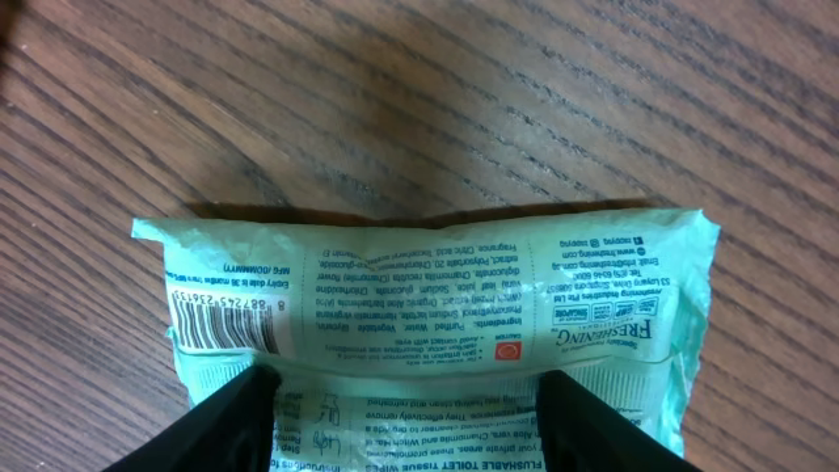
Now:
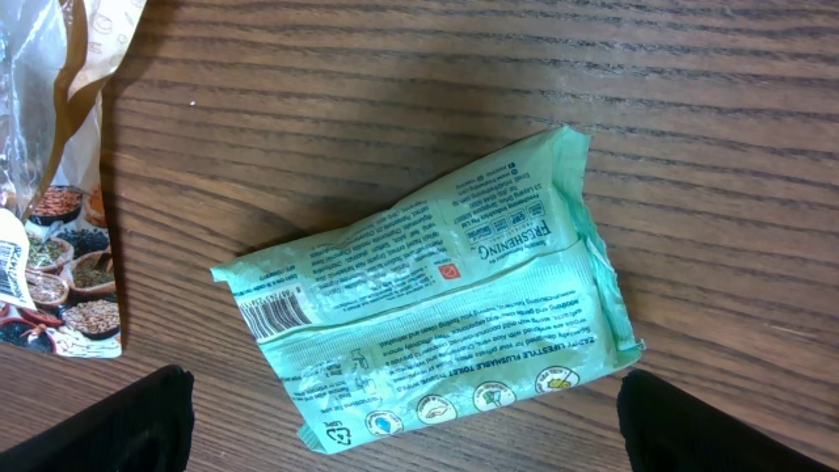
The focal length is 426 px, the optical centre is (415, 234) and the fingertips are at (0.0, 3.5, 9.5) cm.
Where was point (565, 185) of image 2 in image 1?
[689, 286]
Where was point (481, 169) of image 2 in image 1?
[596, 231]
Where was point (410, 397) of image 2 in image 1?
out of view
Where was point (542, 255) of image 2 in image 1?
[624, 358]
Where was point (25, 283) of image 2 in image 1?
out of view
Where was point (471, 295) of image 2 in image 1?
[515, 383]
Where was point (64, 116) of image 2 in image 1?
out of view
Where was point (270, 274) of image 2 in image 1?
[244, 268]
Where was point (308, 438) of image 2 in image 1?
out of view
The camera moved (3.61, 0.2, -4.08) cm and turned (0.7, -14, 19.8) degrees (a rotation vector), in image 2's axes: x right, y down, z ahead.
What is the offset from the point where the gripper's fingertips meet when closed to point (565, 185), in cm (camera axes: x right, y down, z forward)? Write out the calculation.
Match in image 1: (689, 286)
Lens distortion: small
Without the rotation = (689, 286) rotated by (-0.7, 14, -19.8) degrees = (869, 165)
Disparity in x = 869 - 565 = 304 px
Pixels from centre = 869 - 415 = 454 px
Depth = (focal length * move right - pixels from centre * move ahead) / disparity = (426 * 3.61 - 454 * (-4.08)) / 304 = (1537.86 - (-1852.32)) / 304 = 3390.18 / 304 = 11.2 cm
Right of the camera = (x - centre x) * depth / focal length = (565 - 415) * 11.2 / 426 = 3.9 cm
Down from the camera = (y - centre y) * depth / focal length = (185 - 234) * 11.2 / 426 = -1.3 cm
From the fingertips = (right, down, depth) - fingertips = (3.9, -1.3, 11.2) - (0.0, 3.5, 9.5) = (3.9, -4.8, 1.7) cm
Between the fingers? no
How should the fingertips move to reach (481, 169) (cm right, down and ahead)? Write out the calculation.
Match in image 1: (596, 231)
Lens distortion: small
Without the rotation = (596, 231) rotated by (-0.7, 14, -19.8) degrees = (720, 146)
Disparity in x = 720 - 481 = 239 px
Pixels from centre = 720 - 415 = 305 px
Depth = (focal length * move right - pixels from centre * move ahead) / disparity = (426 * 3.61 - 305 * (-4.08)) / 239 = (1537.86 - (-1244.4)) / 239 = 2782.26 / 239 = 11.6 cm
Right of the camera = (x - centre x) * depth / focal length = (481 - 415) * 11.6 / 426 = 1.8 cm
Down from the camera = (y - centre y) * depth / focal length = (169 - 234) * 11.6 / 426 = -1.8 cm
From the fingertips = (right, down, depth) - fingertips = (1.8, -1.8, 11.6) - (0.0, 3.5, 9.5) = (1.8, -5.3, 2.1) cm
Between the fingers? no
